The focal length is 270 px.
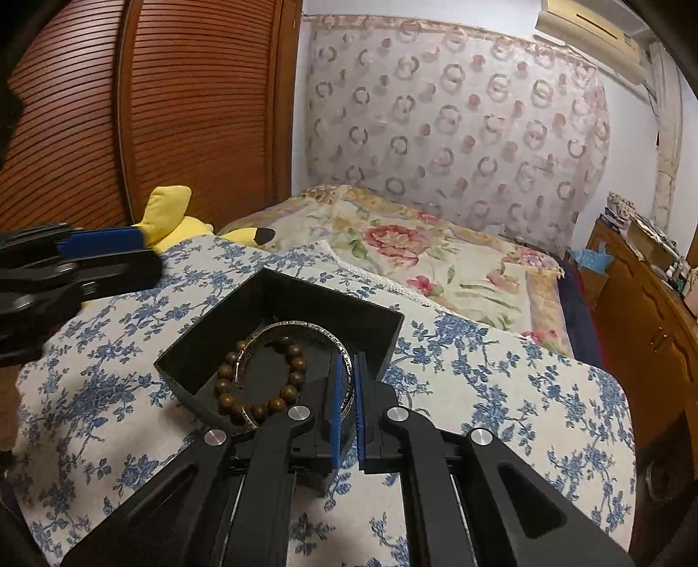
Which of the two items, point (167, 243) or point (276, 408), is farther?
point (167, 243)

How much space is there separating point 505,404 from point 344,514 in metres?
0.161

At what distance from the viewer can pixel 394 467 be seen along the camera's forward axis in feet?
0.217

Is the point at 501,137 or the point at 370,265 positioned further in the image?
the point at 501,137

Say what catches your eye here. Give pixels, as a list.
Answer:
- silver bangle (301,325)

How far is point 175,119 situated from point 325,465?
0.985 meters

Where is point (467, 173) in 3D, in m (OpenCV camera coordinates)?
(0.846, -0.850, 1.622)

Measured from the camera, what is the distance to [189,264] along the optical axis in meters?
0.327

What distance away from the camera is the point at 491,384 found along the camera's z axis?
21.0 centimetres

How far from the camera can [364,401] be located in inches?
3.41

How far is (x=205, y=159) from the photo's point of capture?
802 mm

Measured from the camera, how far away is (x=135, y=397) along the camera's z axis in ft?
0.545

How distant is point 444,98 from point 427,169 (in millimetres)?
563

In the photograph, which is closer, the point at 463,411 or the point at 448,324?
the point at 463,411

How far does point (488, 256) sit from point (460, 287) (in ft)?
1.020

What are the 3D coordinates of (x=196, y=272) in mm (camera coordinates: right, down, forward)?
(-198, -28, 312)

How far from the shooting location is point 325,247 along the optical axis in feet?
2.804

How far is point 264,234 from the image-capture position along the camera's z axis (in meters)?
0.675
